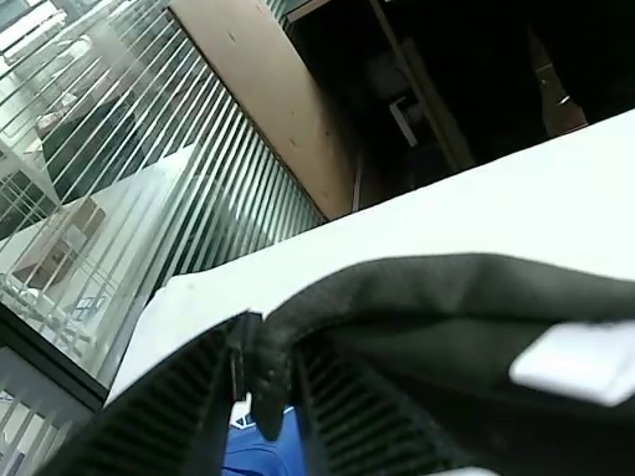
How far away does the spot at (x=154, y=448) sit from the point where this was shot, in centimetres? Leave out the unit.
8.7

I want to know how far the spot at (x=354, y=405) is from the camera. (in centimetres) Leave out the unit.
9.7

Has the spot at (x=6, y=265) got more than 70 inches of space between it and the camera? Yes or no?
No

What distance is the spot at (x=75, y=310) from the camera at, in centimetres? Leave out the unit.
90.3

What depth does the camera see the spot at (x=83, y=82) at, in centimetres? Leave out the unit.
108.8

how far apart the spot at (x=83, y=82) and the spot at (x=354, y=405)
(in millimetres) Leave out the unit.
1145

